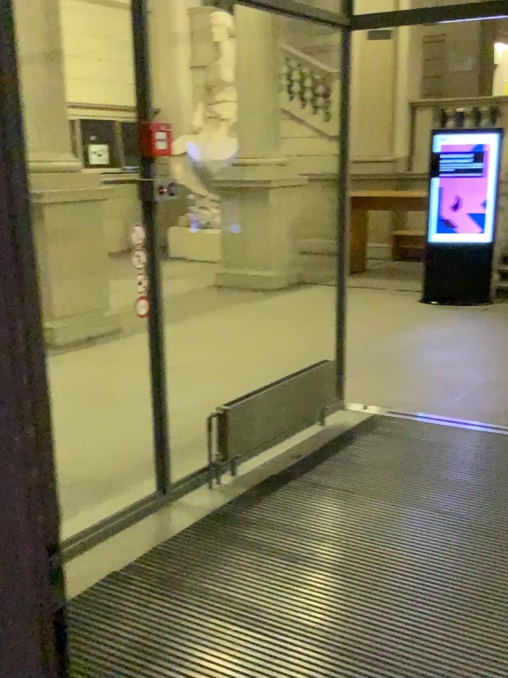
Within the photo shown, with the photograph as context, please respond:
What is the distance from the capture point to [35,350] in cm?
119

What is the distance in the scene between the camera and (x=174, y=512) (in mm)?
3858

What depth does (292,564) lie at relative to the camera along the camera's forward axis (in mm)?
3363

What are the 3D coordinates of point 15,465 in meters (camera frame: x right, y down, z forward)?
(-0.35, 0.18, 1.22)

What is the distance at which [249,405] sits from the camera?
14.7 feet

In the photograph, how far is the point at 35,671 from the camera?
4.21 ft

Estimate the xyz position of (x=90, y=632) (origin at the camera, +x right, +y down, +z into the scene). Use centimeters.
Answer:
(-57, 101, 286)

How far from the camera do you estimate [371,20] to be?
4.90m

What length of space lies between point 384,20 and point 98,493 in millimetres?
3071

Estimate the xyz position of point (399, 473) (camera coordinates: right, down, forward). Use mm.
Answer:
(750, 690, 4292)

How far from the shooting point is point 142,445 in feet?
15.4

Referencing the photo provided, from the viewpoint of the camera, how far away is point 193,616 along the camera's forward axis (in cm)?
297

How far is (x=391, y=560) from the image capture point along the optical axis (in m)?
3.36
